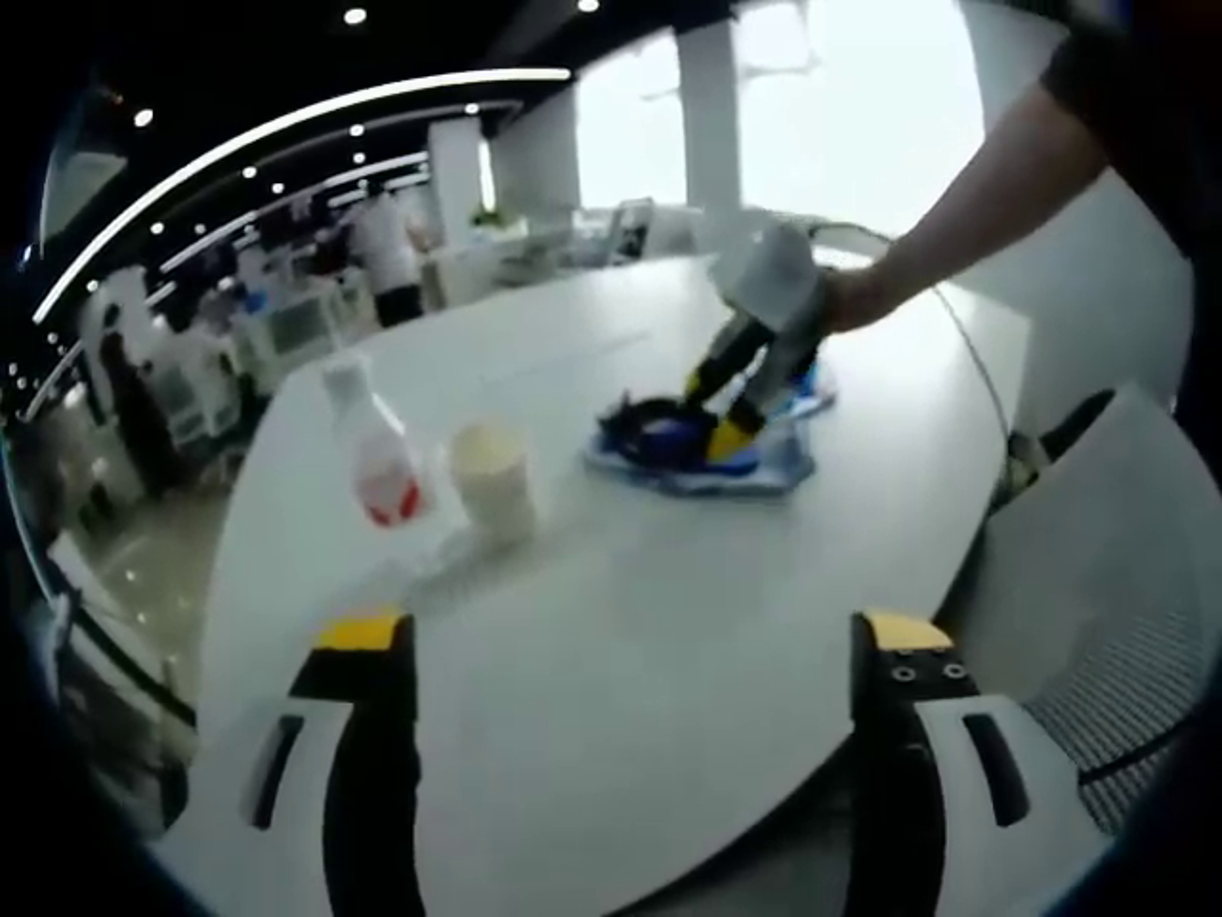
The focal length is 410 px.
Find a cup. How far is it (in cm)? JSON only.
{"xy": [485, 449], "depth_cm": 30.0}
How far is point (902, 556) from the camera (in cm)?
26.5
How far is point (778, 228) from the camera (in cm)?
24.3
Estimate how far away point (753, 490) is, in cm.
34.3
